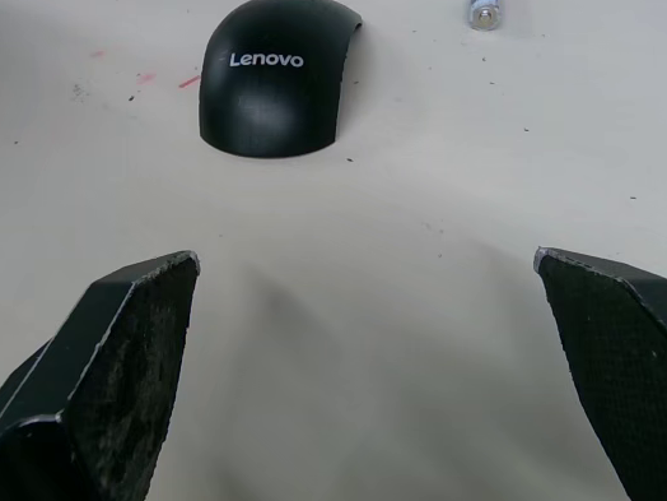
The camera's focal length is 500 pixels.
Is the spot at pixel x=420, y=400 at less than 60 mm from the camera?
nope
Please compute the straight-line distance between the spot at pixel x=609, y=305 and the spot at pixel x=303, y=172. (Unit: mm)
111 mm
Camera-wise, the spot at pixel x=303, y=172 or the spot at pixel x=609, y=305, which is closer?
the spot at pixel x=609, y=305
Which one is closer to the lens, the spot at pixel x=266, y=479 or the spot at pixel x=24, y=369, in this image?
the spot at pixel x=24, y=369
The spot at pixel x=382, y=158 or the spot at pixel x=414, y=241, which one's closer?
the spot at pixel x=414, y=241
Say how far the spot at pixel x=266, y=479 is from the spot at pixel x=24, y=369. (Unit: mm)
58 mm
